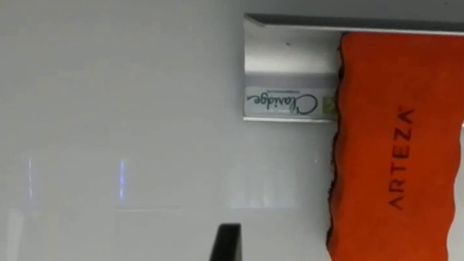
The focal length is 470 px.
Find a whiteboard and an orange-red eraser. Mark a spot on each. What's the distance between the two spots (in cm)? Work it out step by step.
Whiteboard: at (55, 82), depth ≈ 25.6 cm
Orange-red eraser: at (400, 153), depth ≈ 20.5 cm
Offset across the image ≈ 17.9 cm
Depth offset = 25.6 - 20.5 = 5.1 cm
Distance = sqrt(offset across the image^2 + depth offset^2) = sqrt(17.9^2 + 5.1^2) = 18.6 cm
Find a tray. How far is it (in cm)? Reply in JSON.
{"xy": [287, 60], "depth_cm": 23.6}
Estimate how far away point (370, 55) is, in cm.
19.7
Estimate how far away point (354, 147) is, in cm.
20.3
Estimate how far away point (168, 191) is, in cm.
26.7
